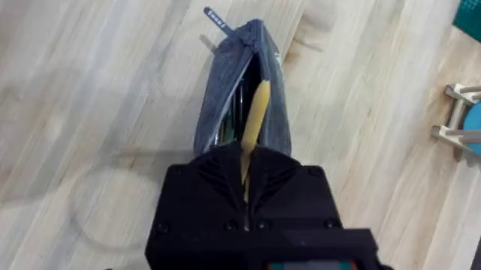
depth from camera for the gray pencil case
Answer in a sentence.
I'd say 26.2 centimeters.
